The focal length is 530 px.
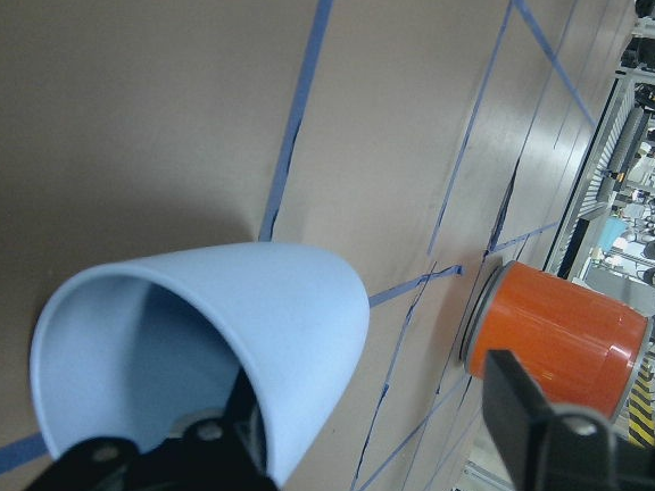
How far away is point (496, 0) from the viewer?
1.218 feet

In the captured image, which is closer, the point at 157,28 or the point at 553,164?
the point at 157,28

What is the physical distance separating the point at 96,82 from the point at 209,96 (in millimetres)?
42

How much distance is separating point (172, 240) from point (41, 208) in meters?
0.05

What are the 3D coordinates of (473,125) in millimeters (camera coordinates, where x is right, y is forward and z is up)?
(120, 431, 98)

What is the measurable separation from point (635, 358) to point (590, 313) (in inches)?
2.88

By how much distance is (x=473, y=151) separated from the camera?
45.7 centimetres

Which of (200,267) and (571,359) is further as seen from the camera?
(571,359)

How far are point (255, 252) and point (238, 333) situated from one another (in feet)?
0.15

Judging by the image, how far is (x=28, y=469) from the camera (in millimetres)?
171

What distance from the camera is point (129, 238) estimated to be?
17.1cm

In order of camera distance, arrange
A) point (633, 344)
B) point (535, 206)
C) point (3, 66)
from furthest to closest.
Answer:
point (535, 206) → point (633, 344) → point (3, 66)

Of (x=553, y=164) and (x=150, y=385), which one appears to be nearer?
(x=150, y=385)

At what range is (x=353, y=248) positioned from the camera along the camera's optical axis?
0.32 m

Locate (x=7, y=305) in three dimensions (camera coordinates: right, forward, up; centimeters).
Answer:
(-8.6, 14.4, -1.6)

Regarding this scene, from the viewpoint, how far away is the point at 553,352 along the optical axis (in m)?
0.66

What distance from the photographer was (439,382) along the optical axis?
2.293 feet

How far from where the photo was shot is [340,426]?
416 millimetres

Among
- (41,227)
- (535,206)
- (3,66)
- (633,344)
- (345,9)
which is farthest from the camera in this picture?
(535,206)

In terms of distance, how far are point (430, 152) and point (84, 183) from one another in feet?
0.86

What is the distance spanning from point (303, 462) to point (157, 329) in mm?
225

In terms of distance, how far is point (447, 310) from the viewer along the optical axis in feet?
1.94

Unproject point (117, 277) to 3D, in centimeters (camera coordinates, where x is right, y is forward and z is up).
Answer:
(-6.3, 16.3, -1.0)
